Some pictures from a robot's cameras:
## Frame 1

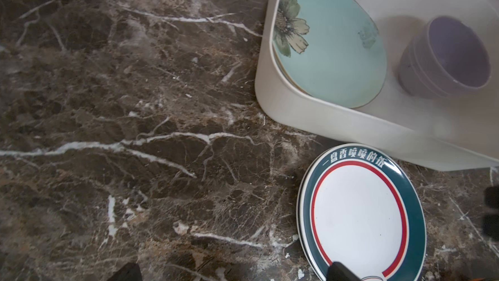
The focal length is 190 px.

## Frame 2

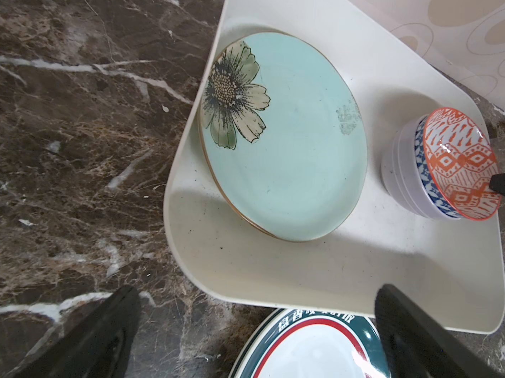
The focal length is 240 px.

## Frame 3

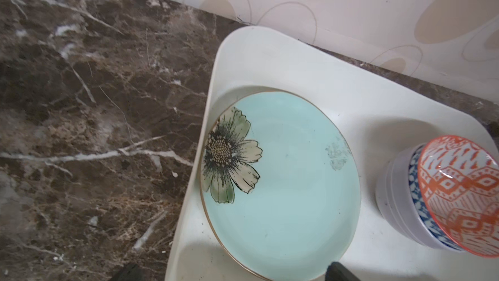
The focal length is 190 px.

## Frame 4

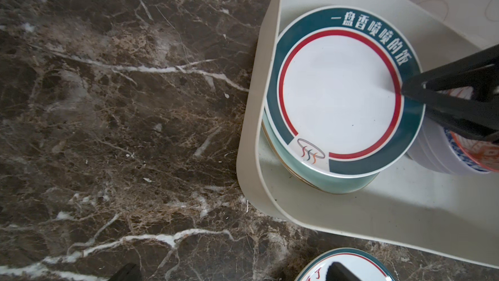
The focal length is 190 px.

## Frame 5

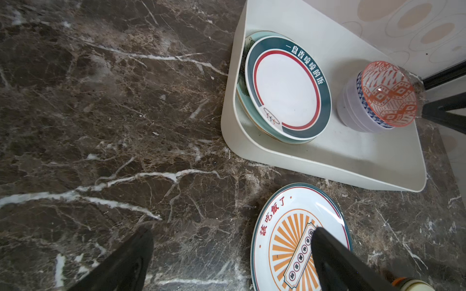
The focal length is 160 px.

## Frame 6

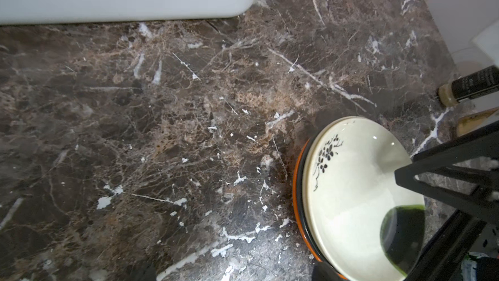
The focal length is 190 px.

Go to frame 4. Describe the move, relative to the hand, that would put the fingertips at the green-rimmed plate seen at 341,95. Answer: 4.9 in to the right, 2.4 in up and 6.2 in forward to get there.
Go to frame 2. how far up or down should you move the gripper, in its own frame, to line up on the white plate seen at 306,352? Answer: Jog 6.0 in down.
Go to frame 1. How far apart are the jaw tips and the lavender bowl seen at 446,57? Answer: I'd put it at 17.7 in.
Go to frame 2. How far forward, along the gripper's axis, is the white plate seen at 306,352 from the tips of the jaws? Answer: 2.4 in ahead.
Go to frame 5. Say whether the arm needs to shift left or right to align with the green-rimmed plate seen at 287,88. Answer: Right!
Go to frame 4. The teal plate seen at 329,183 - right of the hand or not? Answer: yes
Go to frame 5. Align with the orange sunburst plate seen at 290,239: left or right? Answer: Hmm, right.
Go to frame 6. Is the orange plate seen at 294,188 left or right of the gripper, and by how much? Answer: Should be 2.3 in to the right.
